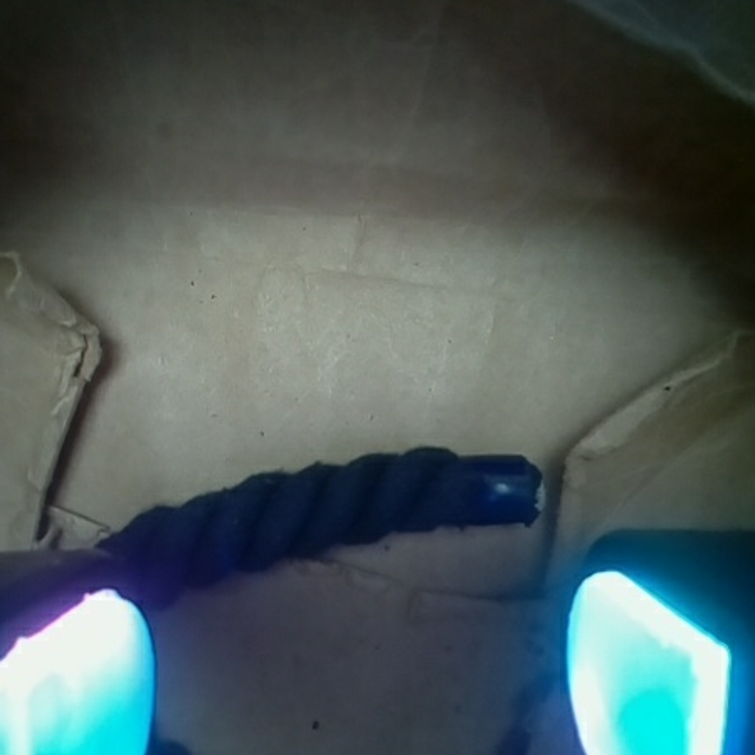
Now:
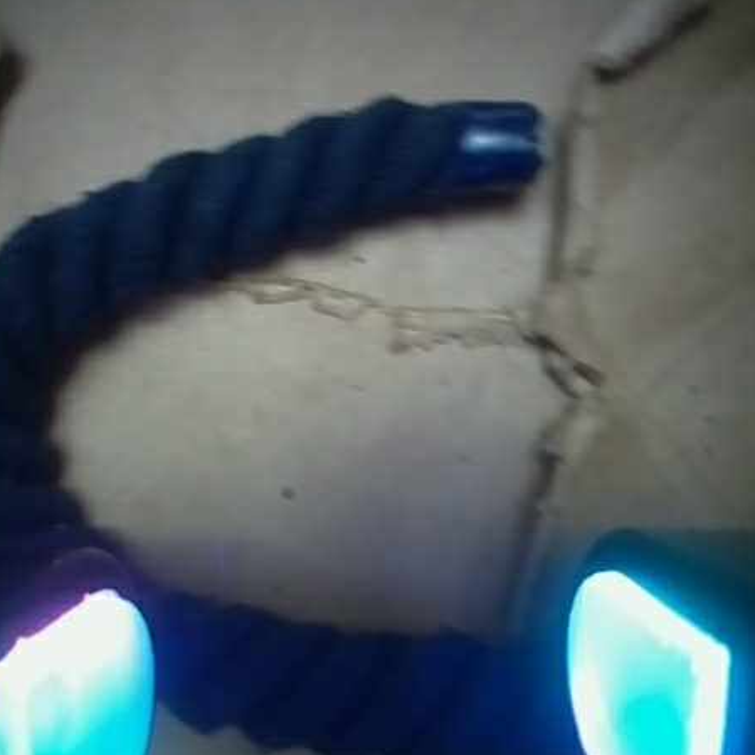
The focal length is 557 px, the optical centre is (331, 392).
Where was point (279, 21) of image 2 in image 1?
[338, 343]
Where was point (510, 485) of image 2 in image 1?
[491, 731]
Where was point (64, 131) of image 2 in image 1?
[152, 417]
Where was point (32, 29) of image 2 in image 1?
[126, 320]
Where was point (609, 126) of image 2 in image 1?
[595, 479]
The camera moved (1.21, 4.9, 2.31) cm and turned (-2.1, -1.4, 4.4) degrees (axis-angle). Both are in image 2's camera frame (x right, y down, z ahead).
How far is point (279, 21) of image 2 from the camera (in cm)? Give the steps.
Match in image 1: (338, 343)
Lens distortion: too large to triangulate
Estimated depth: about 9.2 cm
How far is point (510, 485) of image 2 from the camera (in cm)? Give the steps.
Match in image 1: (491, 731)
Lens distortion: too large to triangulate
Estimated depth: about 9.1 cm
